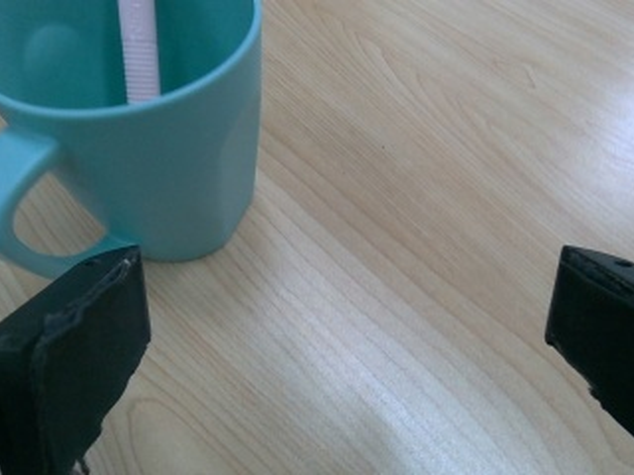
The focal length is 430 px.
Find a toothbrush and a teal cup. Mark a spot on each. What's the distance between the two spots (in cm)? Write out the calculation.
Toothbrush: pixel (137, 26), depth ≈ 15.5 cm
Teal cup: pixel (153, 161), depth ≈ 12.9 cm
Offset in the image plane ≈ 5.6 cm
Depth offset = 15.5 − 12.9 = 2.6 cm
Total distance = √(offset in the image plane² + depth offset²) = √(5.6² + 2.6²) = 6.2 cm
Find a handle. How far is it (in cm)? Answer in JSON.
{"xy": [20, 153], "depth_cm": 11.3}
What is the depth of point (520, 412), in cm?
17.4
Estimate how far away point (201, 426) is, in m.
0.165
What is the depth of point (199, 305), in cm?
18.9
